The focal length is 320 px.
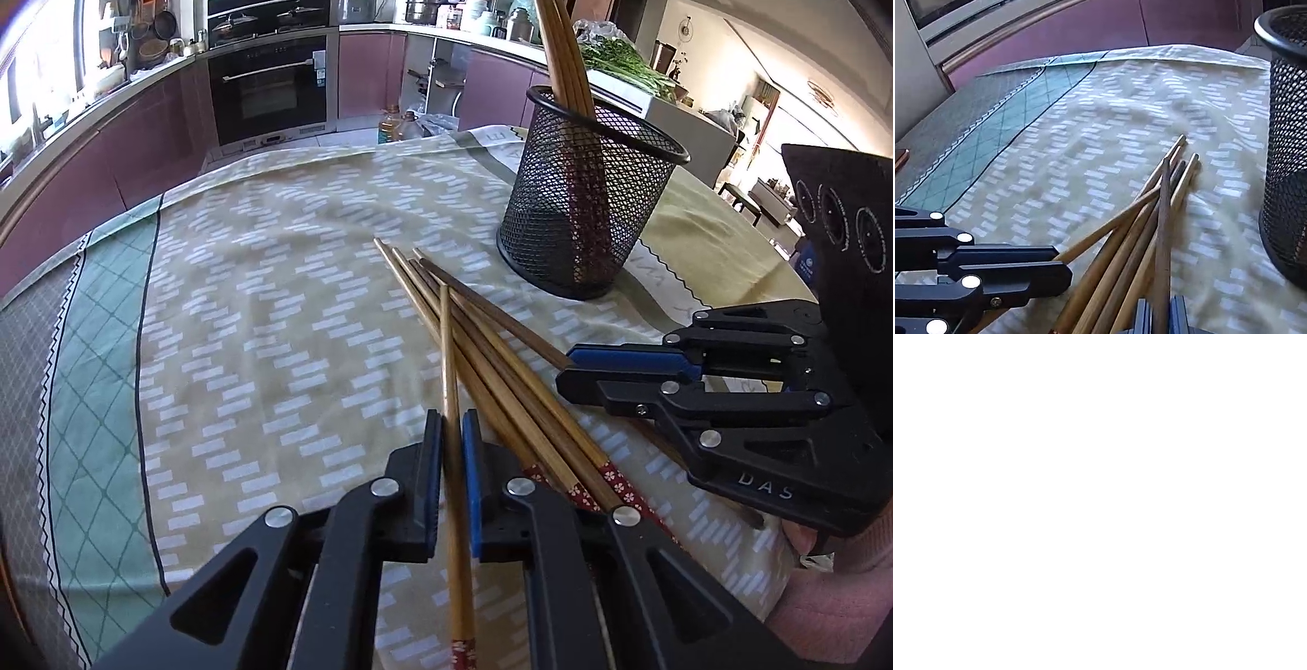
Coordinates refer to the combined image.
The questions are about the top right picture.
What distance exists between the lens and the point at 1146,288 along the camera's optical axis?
13.2 cm

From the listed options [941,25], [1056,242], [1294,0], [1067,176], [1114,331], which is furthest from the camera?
[1294,0]

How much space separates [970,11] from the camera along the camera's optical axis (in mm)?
798

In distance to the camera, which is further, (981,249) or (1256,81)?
(1256,81)

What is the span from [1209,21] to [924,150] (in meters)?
1.593

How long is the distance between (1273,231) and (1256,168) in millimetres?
57

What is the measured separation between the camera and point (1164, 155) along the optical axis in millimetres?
201

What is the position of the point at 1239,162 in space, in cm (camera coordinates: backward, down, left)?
(-17.4, -0.4, -8.0)

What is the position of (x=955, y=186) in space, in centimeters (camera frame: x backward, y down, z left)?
(-25.9, 1.2, 12.7)

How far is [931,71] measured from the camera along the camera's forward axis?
0.505 m

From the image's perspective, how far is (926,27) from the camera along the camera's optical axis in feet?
2.343

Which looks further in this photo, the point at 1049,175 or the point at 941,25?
the point at 941,25

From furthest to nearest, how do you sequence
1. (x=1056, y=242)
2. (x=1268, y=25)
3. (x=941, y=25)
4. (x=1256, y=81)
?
(x=941, y=25)
(x=1256, y=81)
(x=1056, y=242)
(x=1268, y=25)

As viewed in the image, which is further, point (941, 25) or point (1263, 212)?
point (941, 25)

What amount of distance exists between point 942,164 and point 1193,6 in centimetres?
143.0

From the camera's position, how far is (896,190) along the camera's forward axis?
1.001ft

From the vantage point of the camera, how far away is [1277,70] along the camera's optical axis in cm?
8.7

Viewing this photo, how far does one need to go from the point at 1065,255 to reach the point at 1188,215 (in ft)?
0.212

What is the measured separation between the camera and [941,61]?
590 millimetres

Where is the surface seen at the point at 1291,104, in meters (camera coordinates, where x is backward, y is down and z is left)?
(-0.083, -0.021, -0.055)

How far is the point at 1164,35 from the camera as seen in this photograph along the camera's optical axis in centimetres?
121.9

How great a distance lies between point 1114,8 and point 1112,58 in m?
0.731

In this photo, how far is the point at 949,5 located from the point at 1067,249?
0.883 meters
